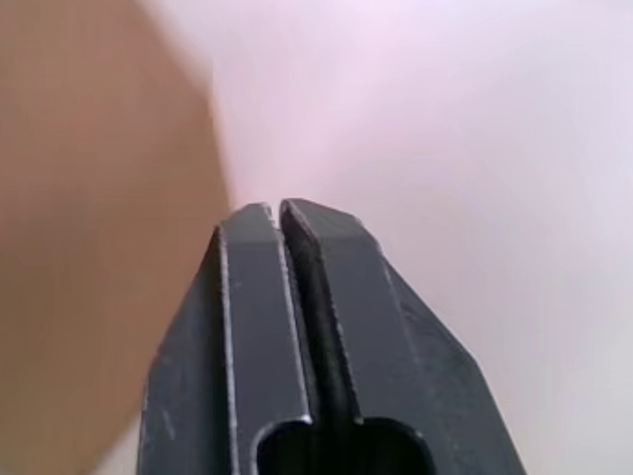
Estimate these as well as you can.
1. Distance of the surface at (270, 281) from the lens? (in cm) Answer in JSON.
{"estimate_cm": 7.2}
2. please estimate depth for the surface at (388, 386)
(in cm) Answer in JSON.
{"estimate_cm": 6.3}
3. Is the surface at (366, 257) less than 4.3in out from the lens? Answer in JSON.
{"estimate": true}
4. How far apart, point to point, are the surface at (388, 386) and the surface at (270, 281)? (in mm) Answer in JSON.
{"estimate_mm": 16}
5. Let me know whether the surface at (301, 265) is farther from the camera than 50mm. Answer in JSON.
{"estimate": true}
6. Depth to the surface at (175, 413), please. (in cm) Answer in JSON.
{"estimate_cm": 6.1}
